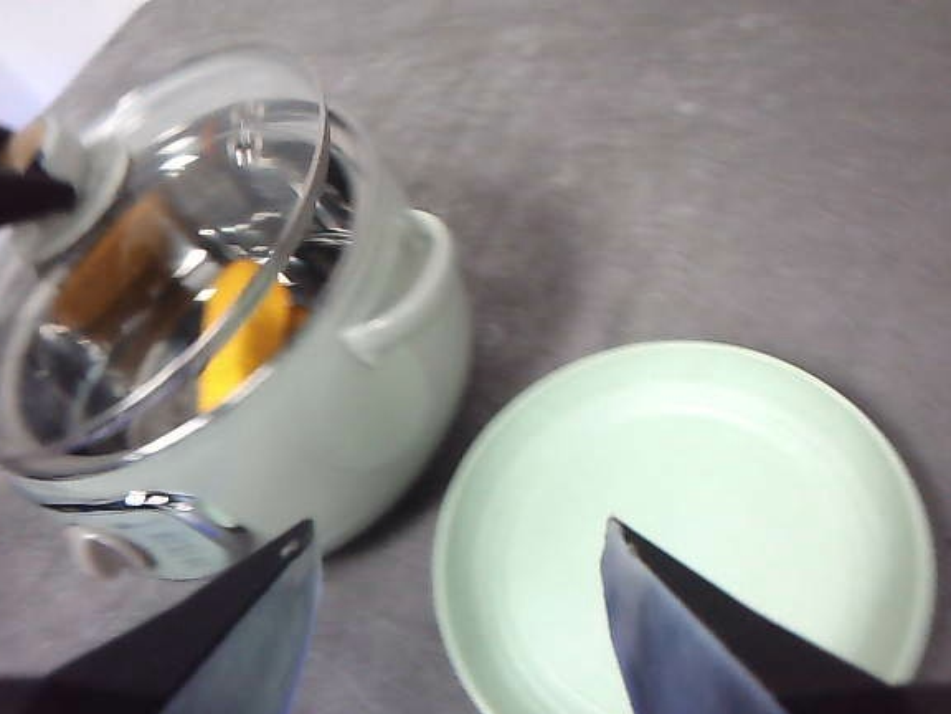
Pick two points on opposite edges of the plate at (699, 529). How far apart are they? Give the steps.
Real span ≈ 19.8 cm
Edge pixels: (447, 650), (896, 452)
Apparent span = √((896 - 447)² + (650 - 452)²) = 491 px
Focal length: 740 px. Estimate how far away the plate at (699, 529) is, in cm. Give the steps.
Depth = focal length × real span / apparent span = 740 × 19.8 / 491 = 29.8 cm
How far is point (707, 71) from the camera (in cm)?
49.3
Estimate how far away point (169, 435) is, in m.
0.29
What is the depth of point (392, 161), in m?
0.58
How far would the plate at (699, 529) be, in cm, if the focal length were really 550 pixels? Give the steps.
Depth = focal length × real span / apparent span = 550 × 19.8 / 491 = 22.2 cm
